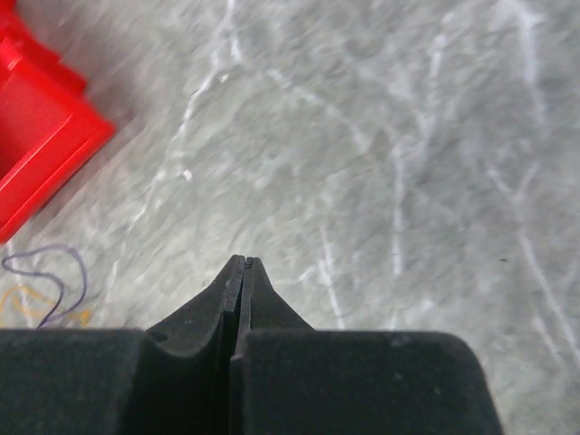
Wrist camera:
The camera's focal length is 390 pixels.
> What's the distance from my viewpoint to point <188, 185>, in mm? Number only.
272
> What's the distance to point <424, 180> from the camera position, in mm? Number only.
257
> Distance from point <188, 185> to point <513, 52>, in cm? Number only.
22.5
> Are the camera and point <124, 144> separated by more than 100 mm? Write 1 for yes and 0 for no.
1
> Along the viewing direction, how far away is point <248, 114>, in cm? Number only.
26.7
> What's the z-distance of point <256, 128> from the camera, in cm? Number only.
26.7
